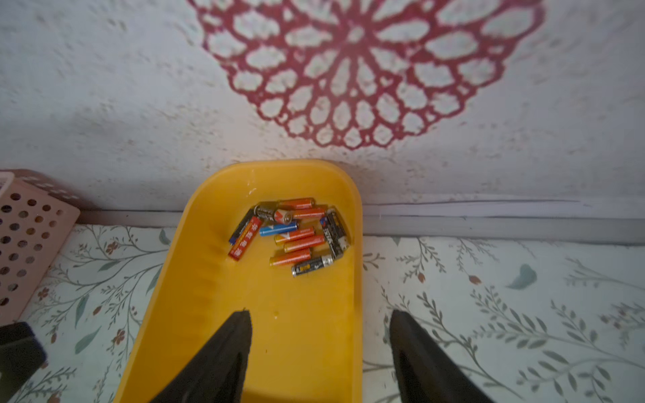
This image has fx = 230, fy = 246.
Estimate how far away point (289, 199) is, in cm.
26.0
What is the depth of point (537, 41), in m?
0.113
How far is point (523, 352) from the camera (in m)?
0.171
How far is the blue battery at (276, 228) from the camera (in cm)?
25.9
